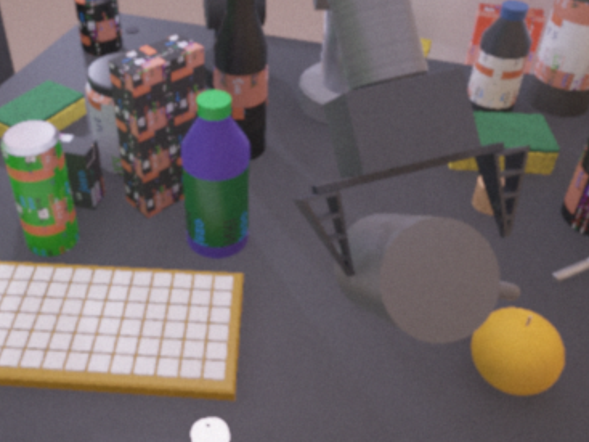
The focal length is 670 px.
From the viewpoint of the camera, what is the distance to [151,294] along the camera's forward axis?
0.60 meters

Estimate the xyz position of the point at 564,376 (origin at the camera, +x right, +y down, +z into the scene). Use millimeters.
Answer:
(218, 126, 591)

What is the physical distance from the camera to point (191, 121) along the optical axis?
0.68 meters

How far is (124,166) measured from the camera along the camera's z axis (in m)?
0.69

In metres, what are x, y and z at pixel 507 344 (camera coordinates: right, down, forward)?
(0.159, 0.092, 0.540)

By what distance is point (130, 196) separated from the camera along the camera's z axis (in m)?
0.71

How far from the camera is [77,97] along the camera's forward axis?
0.82m

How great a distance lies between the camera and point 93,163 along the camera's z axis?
0.68m

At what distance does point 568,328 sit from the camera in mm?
630

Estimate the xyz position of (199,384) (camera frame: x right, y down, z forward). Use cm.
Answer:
(-7.7, 13.1, 54.1)

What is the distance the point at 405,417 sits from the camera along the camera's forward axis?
1.808 feet

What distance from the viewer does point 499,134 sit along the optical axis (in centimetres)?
79.1
